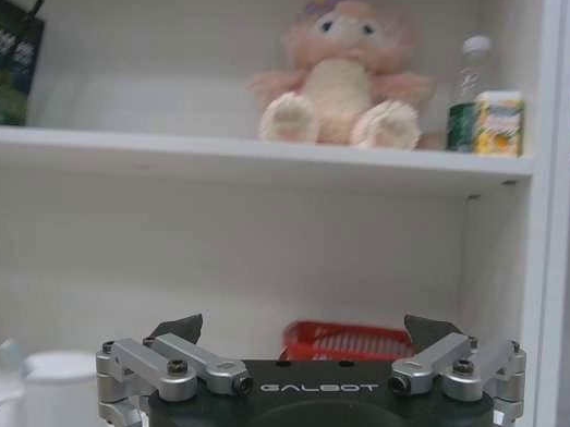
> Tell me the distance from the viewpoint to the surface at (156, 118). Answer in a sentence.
I'd say 29.3 inches.
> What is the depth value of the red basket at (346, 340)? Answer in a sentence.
That's 26.1 inches.
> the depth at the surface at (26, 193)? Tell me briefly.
Maybe 30.2 inches.
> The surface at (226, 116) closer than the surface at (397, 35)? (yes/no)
no
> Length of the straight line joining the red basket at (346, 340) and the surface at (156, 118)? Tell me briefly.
~19.3 inches
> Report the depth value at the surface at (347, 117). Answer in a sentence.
I'd say 21.5 inches.
